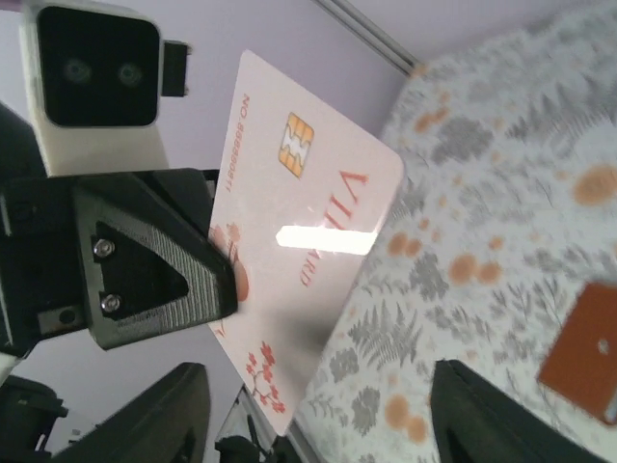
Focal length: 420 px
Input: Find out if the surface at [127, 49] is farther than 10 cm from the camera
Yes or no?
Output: Yes
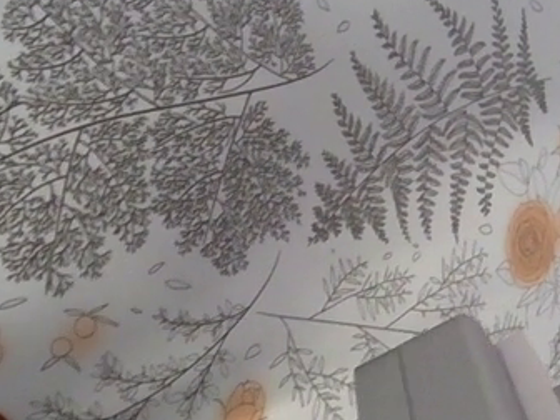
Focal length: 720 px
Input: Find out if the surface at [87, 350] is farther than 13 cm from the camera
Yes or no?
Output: Yes
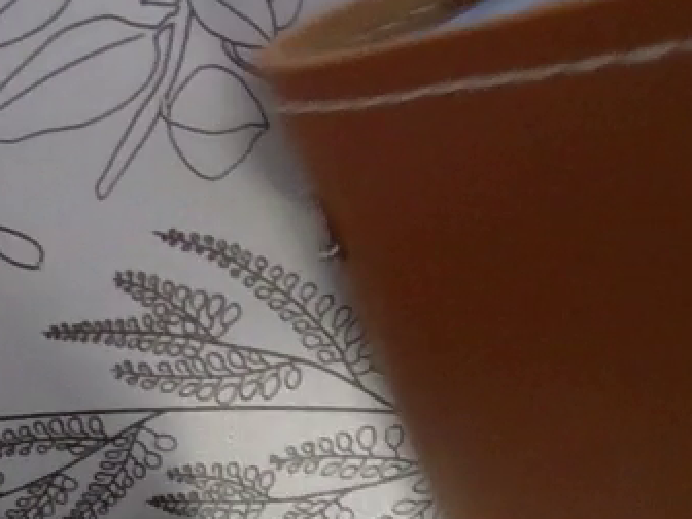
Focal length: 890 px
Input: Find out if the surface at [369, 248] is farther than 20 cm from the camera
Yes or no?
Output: No
